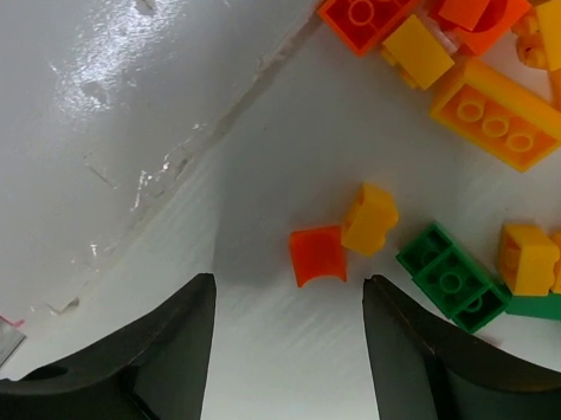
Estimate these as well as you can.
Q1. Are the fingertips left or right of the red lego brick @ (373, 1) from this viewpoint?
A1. Left.

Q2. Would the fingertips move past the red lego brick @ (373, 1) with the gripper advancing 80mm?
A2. Yes.

